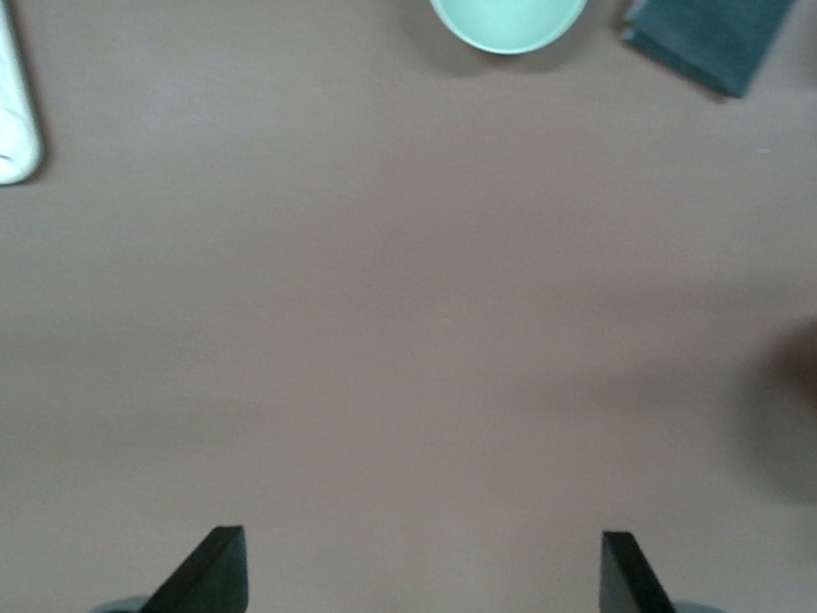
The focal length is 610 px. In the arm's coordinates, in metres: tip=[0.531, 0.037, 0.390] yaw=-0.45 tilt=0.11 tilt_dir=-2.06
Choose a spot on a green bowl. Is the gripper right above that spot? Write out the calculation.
Green bowl: pixel (507, 2)
Where the gripper would land: (453, 291)
Error right in the picture ~ 0.047 m
Error up in the picture ~ 0.237 m
Picture right, in the arm's axes = (cos(yaw), sin(yaw)) = (cos(-0.45), sin(-0.45)) = (0.900, -0.435)
Picture up, in the arm's axes = (-sin(yaw), cos(yaw)) = (0.435, 0.900)
Move = error right * picture right + error up * picture up = 0.047 * (0.900, -0.435) + 0.237 * (0.435, 0.900) = (0.145, 0.193) m
Target = tip + move = (0.531, 0.037) + (0.145, 0.193) = (0.676, 0.230) m
Length of the move = sqrt(0.145**2 + 0.193**2) = 0.241 m
Lined up (within 0.02 m)? 0.241 >= 0.02, so no
